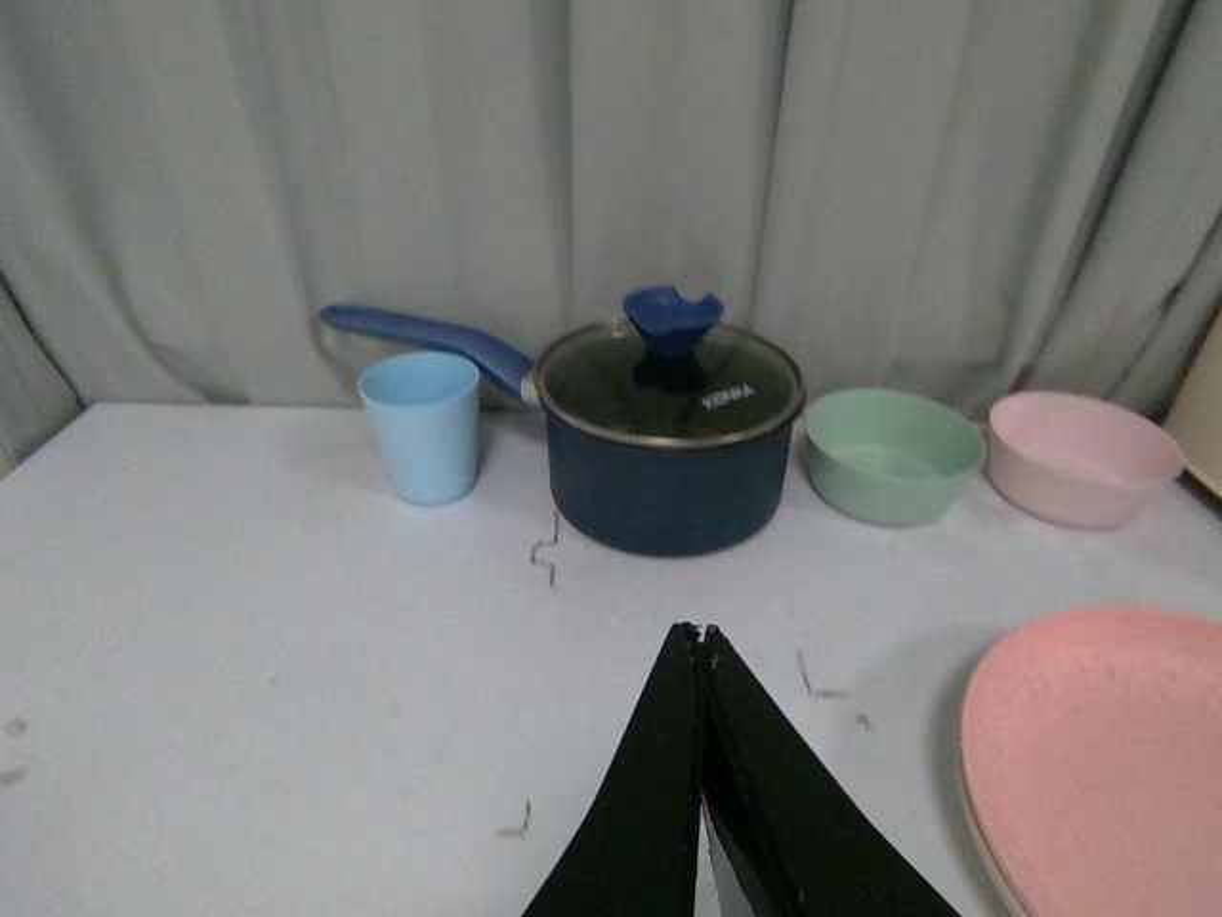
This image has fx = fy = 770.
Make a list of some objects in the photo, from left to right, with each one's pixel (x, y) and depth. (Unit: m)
light blue cup: [422, 409]; 0.465 m
green bowl: [875, 455]; 0.568 m
gray curtain: [963, 203]; 0.497 m
pink bowl: [1072, 461]; 0.562 m
pink plate: [1091, 740]; 0.352 m
beige object: [1194, 419]; 0.537 m

